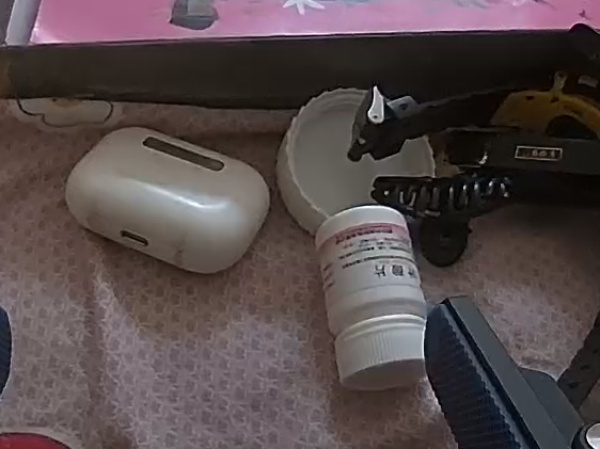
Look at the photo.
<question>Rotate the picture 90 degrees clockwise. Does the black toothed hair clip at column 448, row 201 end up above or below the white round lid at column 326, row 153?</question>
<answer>below</answer>
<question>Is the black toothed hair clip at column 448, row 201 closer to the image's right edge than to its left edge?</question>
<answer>yes</answer>
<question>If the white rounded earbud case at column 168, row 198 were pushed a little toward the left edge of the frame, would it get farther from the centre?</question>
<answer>yes</answer>
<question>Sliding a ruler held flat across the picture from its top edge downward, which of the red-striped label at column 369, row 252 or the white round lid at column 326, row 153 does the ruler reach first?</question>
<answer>the white round lid</answer>
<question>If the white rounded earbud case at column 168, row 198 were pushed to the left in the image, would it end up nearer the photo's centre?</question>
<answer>no</answer>
